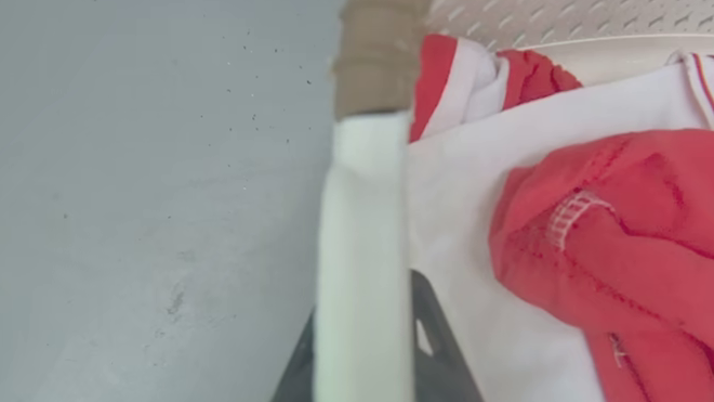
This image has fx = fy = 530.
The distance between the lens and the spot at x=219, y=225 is 47.1 cm.
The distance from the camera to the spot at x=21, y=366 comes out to 44.7 cm.
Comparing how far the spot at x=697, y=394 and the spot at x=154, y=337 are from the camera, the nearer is the spot at x=697, y=394.
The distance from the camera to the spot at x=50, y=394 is 44.6 cm.
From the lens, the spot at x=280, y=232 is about 47.4 cm away.
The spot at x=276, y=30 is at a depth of 48.8 cm.
